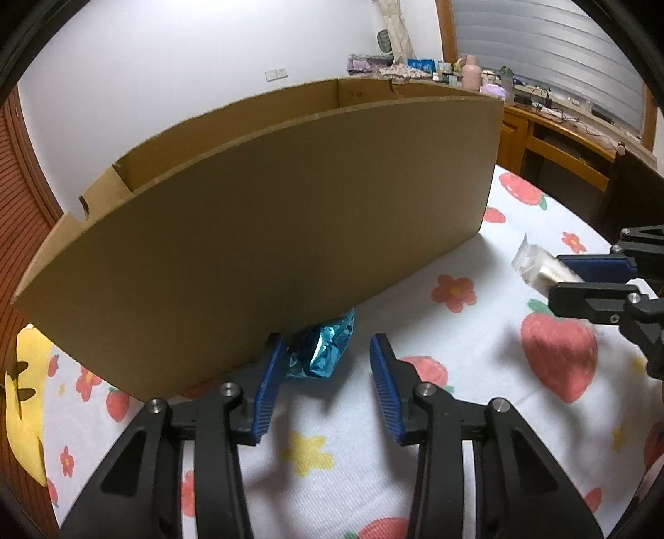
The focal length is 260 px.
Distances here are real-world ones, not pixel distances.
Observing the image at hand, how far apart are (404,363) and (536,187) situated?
5.314 feet

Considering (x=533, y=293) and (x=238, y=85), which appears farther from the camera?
(x=238, y=85)

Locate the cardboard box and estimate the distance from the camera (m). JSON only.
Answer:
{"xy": [270, 231], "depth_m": 0.096}

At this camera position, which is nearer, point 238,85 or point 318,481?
point 318,481

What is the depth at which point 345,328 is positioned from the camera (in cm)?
12.1

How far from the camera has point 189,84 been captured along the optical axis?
3.820 feet

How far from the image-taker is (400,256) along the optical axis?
0.154 m

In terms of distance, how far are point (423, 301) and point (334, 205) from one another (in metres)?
0.097

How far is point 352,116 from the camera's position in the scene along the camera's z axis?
7.9 cm

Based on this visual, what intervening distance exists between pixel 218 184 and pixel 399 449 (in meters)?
0.139

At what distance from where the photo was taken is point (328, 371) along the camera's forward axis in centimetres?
11.4

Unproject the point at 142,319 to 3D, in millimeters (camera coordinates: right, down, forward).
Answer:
(-82, 19, 88)

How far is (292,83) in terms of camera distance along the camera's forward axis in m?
1.526

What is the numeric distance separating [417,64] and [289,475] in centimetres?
210.1

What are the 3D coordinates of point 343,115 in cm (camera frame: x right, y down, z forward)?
(0.5, -5.7, 7.7)

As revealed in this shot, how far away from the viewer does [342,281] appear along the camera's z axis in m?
0.140

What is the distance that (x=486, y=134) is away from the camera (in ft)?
0.395

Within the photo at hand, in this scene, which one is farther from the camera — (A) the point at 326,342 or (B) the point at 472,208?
(B) the point at 472,208

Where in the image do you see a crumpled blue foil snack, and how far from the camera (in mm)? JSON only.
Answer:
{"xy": [321, 350], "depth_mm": 111}
